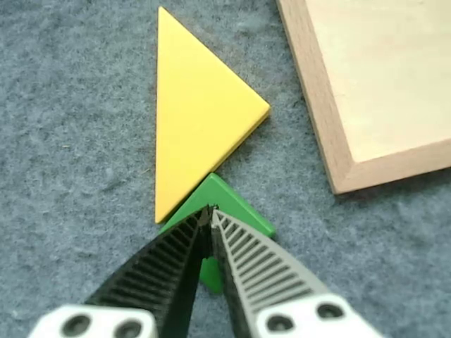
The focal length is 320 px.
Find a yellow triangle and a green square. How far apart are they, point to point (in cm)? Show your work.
Yellow triangle: at (208, 110), depth: about 13.7 cm
Green square: at (213, 191), depth: about 13.3 cm
Offset in the image plane: about 3.5 cm
Depth offset = 13.7 - 13.3 = 0.4 cm
Total distance = sqrt(offset in the image plane^2 + depth offset^2) = sqrt(3.5^2 + 0.4^2) = 3.5 cm
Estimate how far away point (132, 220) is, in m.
0.15
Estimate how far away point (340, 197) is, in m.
0.13
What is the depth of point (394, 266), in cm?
12.7
